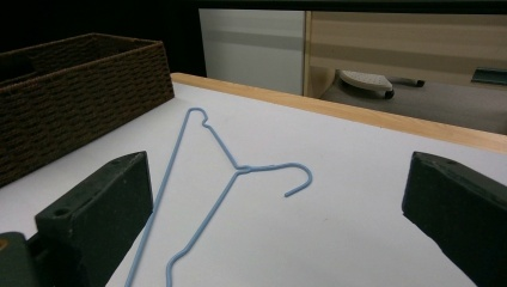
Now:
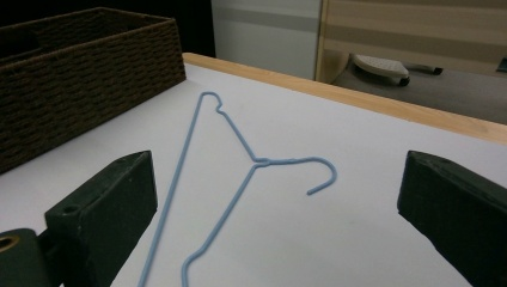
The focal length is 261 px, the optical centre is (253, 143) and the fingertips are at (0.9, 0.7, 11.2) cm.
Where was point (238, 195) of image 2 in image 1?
[221, 200]
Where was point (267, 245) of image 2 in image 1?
[246, 244]
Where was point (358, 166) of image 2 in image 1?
[332, 170]
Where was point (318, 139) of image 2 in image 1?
[296, 146]
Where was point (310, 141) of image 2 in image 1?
[289, 149]
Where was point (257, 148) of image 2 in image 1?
[240, 157]
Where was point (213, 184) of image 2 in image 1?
[197, 191]
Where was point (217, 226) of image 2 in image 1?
[200, 228]
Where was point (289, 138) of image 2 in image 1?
[270, 146]
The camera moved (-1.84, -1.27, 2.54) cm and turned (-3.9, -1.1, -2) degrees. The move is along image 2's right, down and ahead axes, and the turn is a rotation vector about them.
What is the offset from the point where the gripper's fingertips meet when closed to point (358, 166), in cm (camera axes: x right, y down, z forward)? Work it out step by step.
Match in image 1: (332, 170)
Lens distortion: small
Without the rotation = (332, 170) rotated by (3.9, 1.1, 2) degrees = (336, 155)
Shift in x = 336 - 358 = -22 px
Pixels from centre = 336 - 253 = 83 px
Depth = (focal length * move right - pixels from centre * move ahead) / shift = (261 * (-1.84) - 83 * 2.54) / (-22) = (-480.24 - 210.82) / (-22) = -691.06 / (-22) = 31.4 cm
Right of the camera = (x - centre x) * depth / focal length = (358 - 253) * 31.4 / 261 = 12.6 cm
Down from the camera = (y - centre y) * depth / focal length = (166 - 143) * 31.4 / 261 = 2.8 cm
From the fingertips = (right, down, depth) - fingertips = (12.6, 2.8, 31.4) - (0.9, 0.7, 11.2) = (11.7, 2.1, 20.2) cm
Between the fingers? no
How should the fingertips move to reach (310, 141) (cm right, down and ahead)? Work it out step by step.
Match in image 1: (289, 149)
Lens distortion: small
Without the rotation = (289, 149) rotated by (3.9, 1.1, 2) degrees = (294, 133)
Shift in x = 294 - 310 = -16 px
Pixels from centre = 294 - 253 = 41 px
Depth = (focal length * move right - pixels from centre * move ahead) / shift = (261 * (-1.84) - 41 * 2.54) / (-16) = (-480.24 - 104.14) / (-16) = -584.38 / (-16) = 36.5 cm
Right of the camera = (x - centre x) * depth / focal length = (310 - 253) * 36.5 / 261 = 8.0 cm
Down from the camera = (y - centre y) * depth / focal length = (141 - 143) * 36.5 / 261 = -0.3 cm
From the fingertips = (right, down, depth) - fingertips = (8.0, -0.3, 36.5) - (0.9, 0.7, 11.2) = (7.1, -1.0, 25.3) cm
Between the fingers? no
